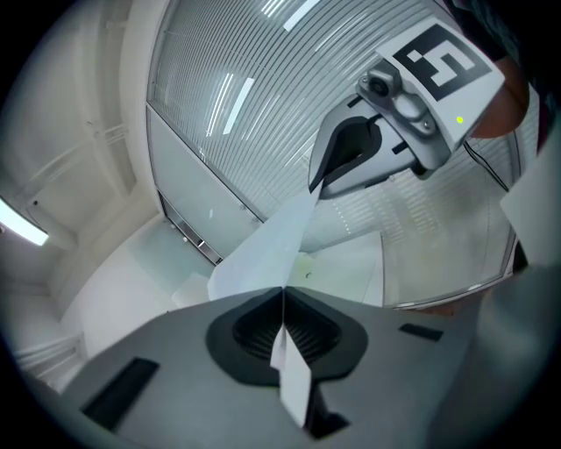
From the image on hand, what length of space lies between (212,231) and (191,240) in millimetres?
1419

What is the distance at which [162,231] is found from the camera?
188.6 cm

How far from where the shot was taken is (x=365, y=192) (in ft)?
1.303

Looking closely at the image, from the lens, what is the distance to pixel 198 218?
1.181m

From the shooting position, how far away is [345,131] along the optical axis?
10.9 cm

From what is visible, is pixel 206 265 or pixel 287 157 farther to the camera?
pixel 206 265

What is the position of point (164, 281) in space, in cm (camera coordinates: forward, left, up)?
(157.5, 182.4, -92.4)

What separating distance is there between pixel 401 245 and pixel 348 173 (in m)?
0.547

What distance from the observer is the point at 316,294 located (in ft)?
0.294

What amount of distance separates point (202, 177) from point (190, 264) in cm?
189.2

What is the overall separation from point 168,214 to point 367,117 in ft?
9.385

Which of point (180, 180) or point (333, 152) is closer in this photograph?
point (333, 152)

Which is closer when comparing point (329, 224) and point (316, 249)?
point (329, 224)

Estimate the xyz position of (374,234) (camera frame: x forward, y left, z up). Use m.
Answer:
(0.432, -0.351, -0.043)

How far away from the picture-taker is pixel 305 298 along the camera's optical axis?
0.269 ft

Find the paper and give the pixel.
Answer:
[268, 259]

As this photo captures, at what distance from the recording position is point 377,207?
40.1 cm

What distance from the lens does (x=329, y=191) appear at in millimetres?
123
